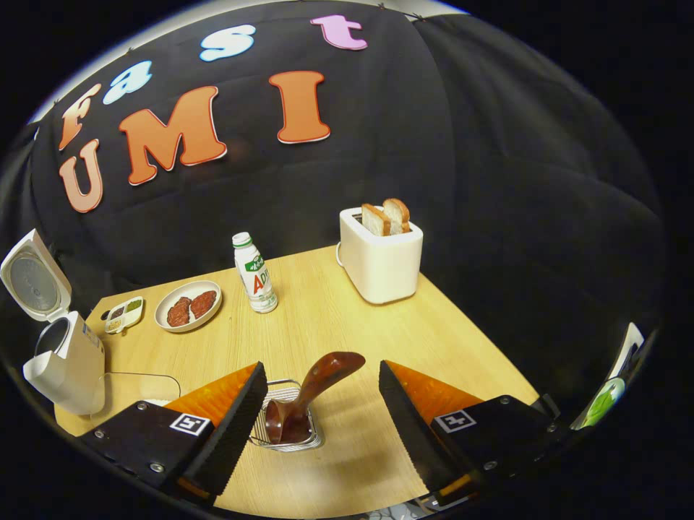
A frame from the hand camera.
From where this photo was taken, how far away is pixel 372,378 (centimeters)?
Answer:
31.7 cm, roughly.
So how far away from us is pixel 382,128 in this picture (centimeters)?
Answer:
Depth: 63.5 cm.
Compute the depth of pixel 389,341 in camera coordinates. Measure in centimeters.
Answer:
Somewhere near 38.5 cm.
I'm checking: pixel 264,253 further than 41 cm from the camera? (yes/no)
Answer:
Yes.
